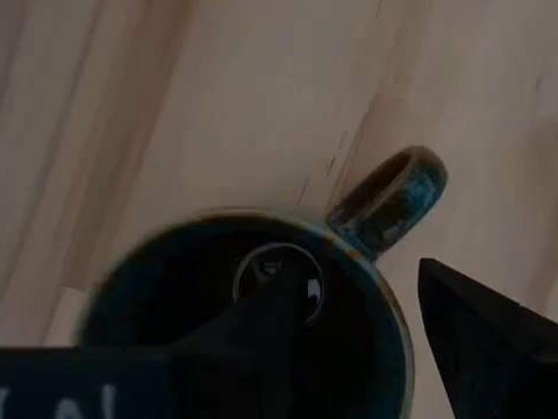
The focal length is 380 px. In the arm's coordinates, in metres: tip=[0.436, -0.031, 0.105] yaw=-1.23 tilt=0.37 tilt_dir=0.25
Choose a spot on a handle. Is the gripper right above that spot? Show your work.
Handle: pixel (381, 222)
Spot straight below the gripper: (345, 249)
Error right in the image ~ 0.004 m
Error up in the image ~ 0.015 m
Image right, in the arm's axes = (cos(yaw), sin(yaw)) = (cos(-1.23), sin(-1.23)) = (0.334, -0.942)
Image up, in the arm's axes = (-sin(yaw), cos(yaw)) = (0.942, 0.334)
Move = error right * image right + error up * image up = 0.004 * (0.334, -0.942) + 0.015 * (0.942, 0.334) = (0.015, 0.001) m
Target = tip + move = (0.436, -0.031) + (0.015, 0.001) = (0.451, -0.030) m
Length of the move = sqrt(0.015**2 + 0.001**2) = 0.015 m
Lined up (within 0.02 m)? 0.015 < 0.02, so yes
